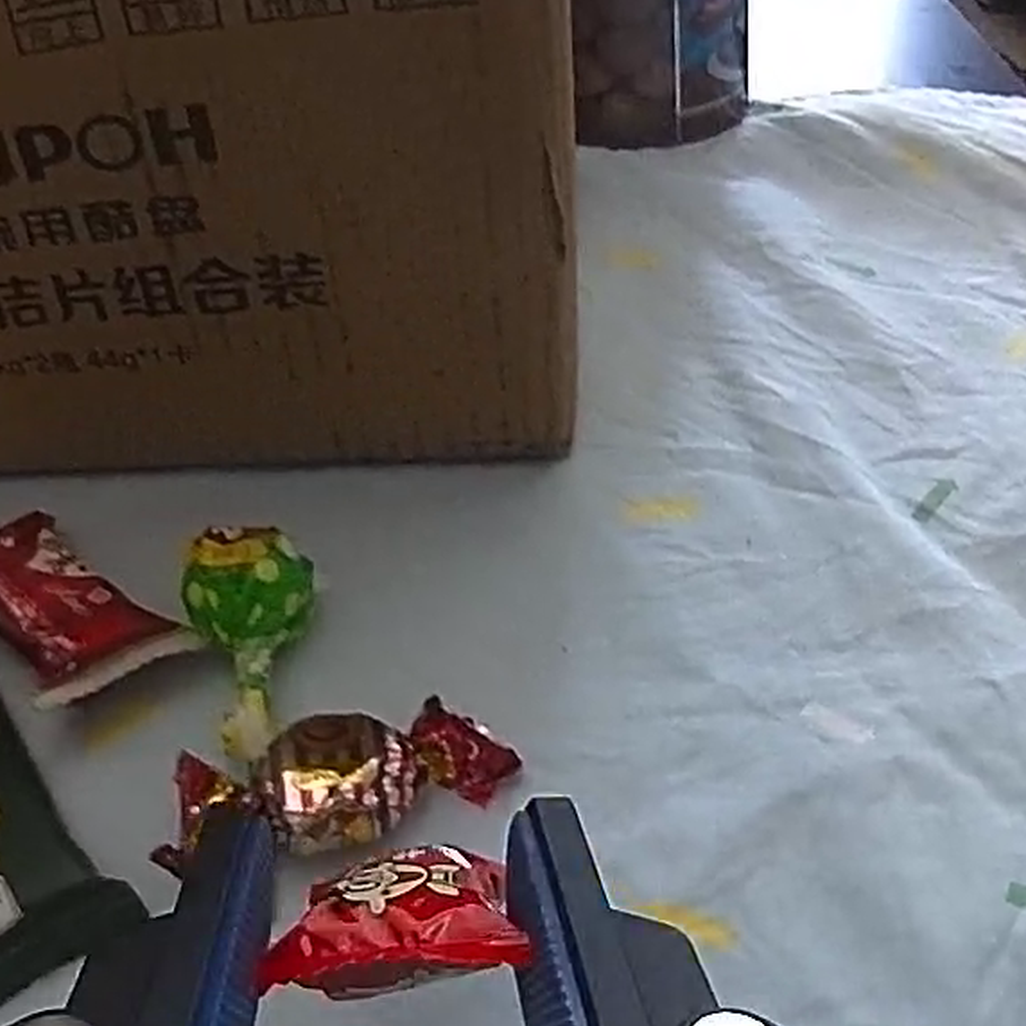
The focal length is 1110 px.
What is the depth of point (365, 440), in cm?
23.8
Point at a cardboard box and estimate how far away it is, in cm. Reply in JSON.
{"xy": [126, 112], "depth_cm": 18.2}
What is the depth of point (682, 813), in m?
0.18
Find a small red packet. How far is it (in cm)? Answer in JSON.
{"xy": [78, 630], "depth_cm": 20.1}
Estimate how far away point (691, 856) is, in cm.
17.1
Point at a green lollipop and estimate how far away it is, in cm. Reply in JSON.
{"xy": [246, 582], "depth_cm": 20.0}
